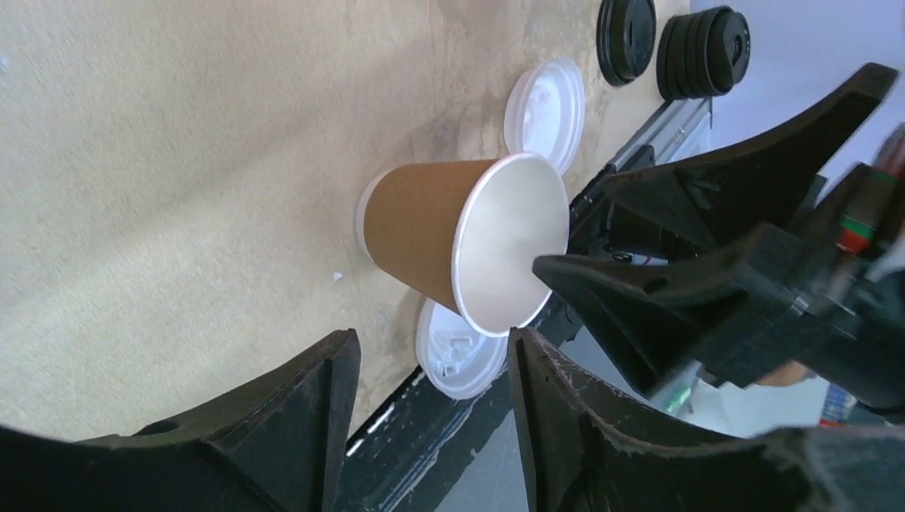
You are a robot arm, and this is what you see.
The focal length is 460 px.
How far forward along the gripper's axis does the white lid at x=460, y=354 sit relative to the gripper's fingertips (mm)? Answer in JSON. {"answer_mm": 93}
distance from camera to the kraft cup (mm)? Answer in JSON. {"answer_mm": 186}
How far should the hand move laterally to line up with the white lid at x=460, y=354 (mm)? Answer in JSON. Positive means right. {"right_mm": 9}
